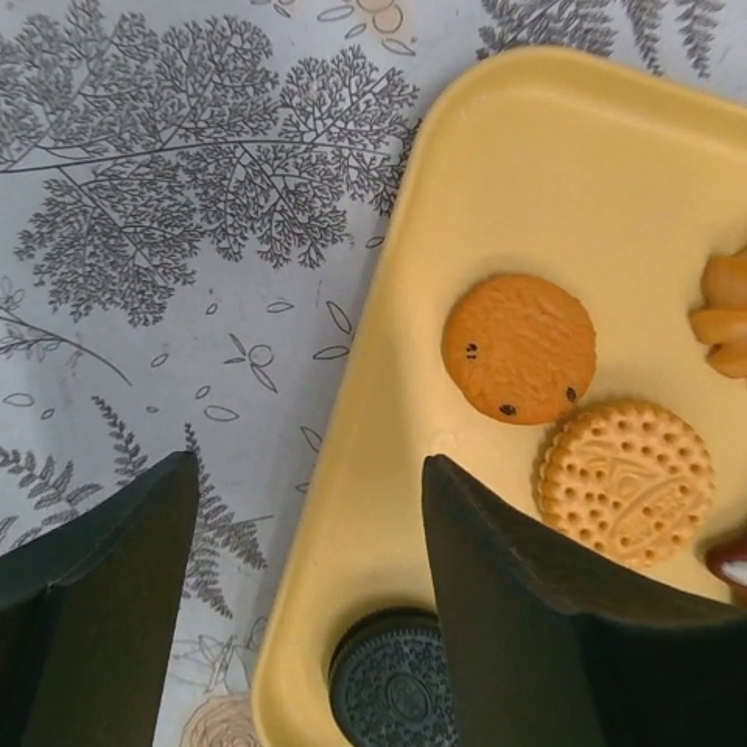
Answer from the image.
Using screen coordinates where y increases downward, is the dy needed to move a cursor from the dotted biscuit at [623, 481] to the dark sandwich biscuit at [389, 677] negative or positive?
Positive.
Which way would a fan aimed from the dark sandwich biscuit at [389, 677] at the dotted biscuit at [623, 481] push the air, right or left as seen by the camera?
Right.
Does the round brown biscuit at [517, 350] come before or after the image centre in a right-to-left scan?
Before.
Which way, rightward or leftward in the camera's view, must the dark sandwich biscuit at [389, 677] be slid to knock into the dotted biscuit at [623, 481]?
Rightward.
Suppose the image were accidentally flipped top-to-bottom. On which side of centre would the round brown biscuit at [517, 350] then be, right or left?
Right.
